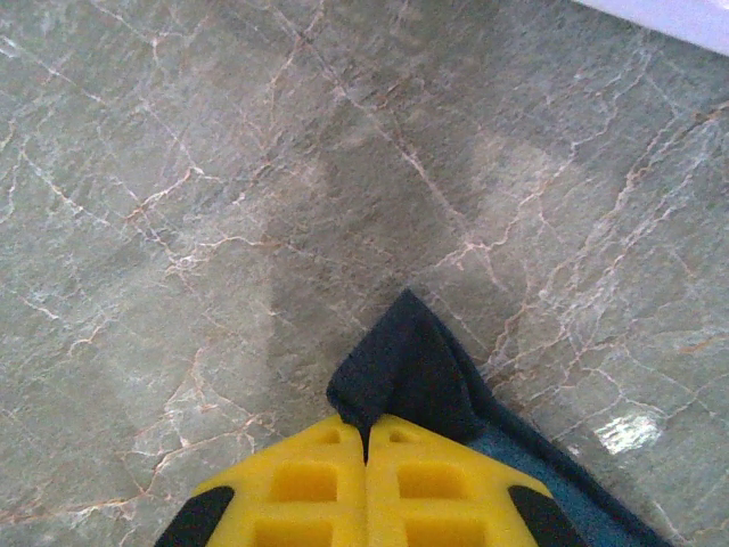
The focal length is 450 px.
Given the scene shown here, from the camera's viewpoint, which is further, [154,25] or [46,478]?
[46,478]

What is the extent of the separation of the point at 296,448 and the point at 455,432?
3.4cm

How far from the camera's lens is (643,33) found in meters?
0.077

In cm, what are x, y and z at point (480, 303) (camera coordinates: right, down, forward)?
(2.2, 0.7, 8.8)

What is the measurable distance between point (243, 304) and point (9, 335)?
0.170ft

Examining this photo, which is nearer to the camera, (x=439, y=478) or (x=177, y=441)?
(x=439, y=478)

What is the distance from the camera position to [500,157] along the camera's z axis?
0.082m

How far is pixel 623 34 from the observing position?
0.252ft

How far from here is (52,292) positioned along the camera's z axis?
92 mm

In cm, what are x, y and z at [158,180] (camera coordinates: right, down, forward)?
(-4.1, -1.7, 8.6)

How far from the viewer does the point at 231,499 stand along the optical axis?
0.060 m

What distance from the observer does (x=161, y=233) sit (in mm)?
88

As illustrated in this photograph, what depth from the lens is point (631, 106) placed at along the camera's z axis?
7.9 cm

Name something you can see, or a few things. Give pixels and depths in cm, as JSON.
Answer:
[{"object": "dark navy cloth garment", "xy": [410, 369], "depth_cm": 8.9}]

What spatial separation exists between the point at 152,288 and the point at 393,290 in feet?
0.161

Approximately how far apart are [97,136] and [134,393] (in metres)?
0.053

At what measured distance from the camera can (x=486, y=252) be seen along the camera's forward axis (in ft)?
0.281
